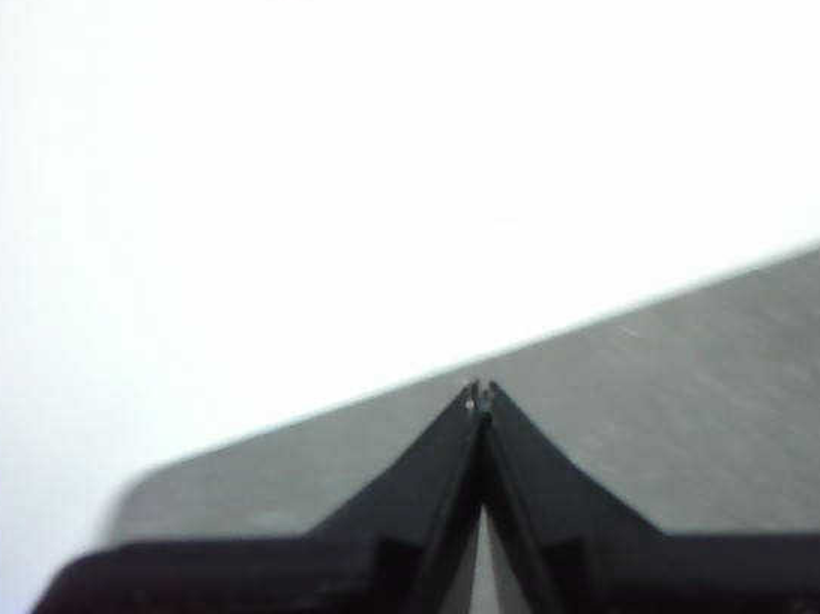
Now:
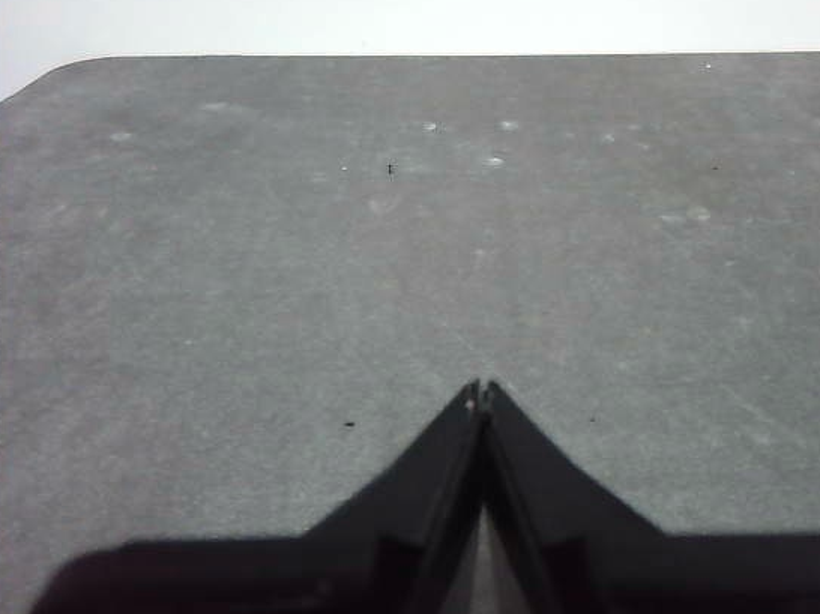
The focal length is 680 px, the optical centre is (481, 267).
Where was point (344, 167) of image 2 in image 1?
hidden
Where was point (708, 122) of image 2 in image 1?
[638, 412]
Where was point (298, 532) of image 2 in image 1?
on the gripper
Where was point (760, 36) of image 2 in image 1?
[654, 282]
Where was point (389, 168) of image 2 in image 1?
hidden
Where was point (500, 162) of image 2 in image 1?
hidden
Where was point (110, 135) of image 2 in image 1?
hidden
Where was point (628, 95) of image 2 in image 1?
[570, 389]
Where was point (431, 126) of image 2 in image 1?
hidden
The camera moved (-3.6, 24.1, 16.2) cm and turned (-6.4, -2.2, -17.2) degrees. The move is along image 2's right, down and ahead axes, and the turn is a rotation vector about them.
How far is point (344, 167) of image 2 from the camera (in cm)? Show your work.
Same point in image 1: hidden, so can't triangulate
Estimated depth: about 49.5 cm
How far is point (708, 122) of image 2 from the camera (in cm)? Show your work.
Same point in image 1: (638, 412)
Lens distortion: small
Without the rotation = (638, 412) rotated by (6.4, 2.2, 17.2) degrees = (624, 379)
Parallax in y = 379 - 122 = 257 px
Pixels from centre = 379 - 267 = 112 px
Depth = (focal length * move down - pixels from centre * move ahead) / parallax = (680 * 24.1 - 112 * 16.2) / 257 = (16388 - 1814.4) / 257 = 14573.6 / 257 = 56.7 cm
